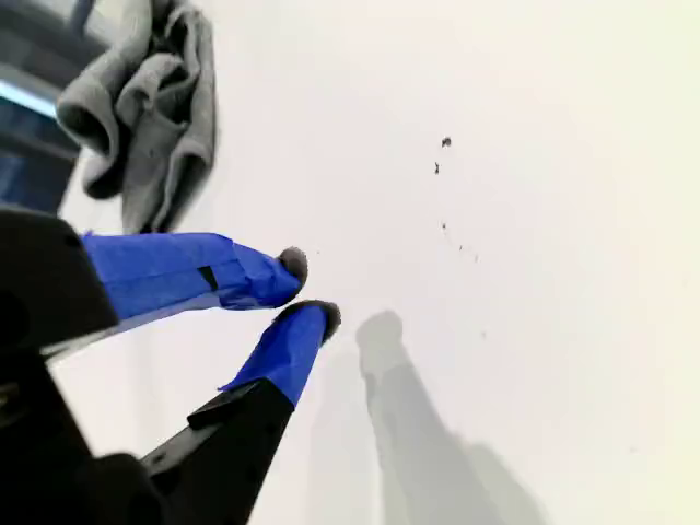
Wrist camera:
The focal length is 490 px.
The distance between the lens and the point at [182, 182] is 32.4 cm.
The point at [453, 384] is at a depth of 13.3 cm.
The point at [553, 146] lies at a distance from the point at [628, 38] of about 3.0 cm.
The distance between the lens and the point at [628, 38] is 12.1 cm.
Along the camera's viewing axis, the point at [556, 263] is 11.9 cm out.
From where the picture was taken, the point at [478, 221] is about 14.0 cm away.
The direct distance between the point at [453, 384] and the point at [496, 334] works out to 1.9 cm.
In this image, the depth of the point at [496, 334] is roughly 12.7 cm.
